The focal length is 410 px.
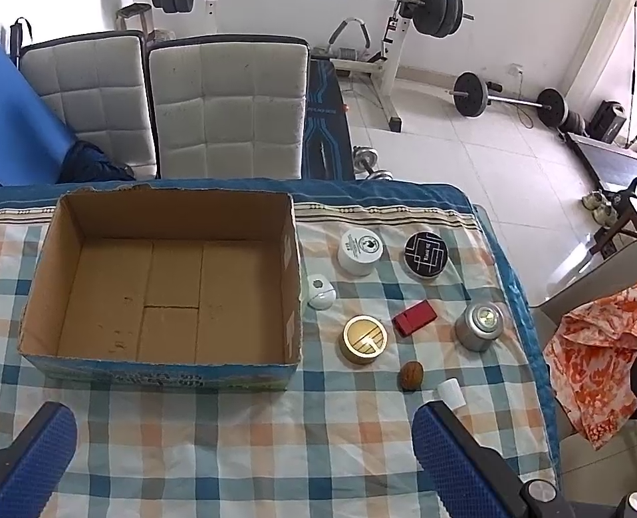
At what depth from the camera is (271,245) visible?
0.62 m

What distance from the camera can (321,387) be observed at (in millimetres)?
513

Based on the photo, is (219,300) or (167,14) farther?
(167,14)

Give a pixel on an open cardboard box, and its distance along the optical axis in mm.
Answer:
(168, 292), 545 mm

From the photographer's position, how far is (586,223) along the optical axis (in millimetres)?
2034

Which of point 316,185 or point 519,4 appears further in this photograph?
point 519,4

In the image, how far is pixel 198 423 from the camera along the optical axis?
453 millimetres

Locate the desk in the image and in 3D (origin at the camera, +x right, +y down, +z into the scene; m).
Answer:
(122, 472), at (-0.226, 0.256, 0.397)

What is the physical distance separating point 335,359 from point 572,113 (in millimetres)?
2945

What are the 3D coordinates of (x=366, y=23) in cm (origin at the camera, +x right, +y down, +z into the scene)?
(32.1, -131.7, 202.6)

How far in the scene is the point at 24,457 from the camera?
70 millimetres

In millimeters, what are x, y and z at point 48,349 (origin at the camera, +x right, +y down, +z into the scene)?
(-342, 114, 430)

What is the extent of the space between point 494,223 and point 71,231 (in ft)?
5.90

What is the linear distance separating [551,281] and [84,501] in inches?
77.03

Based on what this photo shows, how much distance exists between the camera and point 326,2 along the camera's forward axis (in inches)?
74.82

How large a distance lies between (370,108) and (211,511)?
2.13 meters

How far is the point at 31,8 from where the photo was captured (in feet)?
2.68

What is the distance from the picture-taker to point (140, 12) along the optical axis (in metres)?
1.58

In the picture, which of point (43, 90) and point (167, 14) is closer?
point (43, 90)
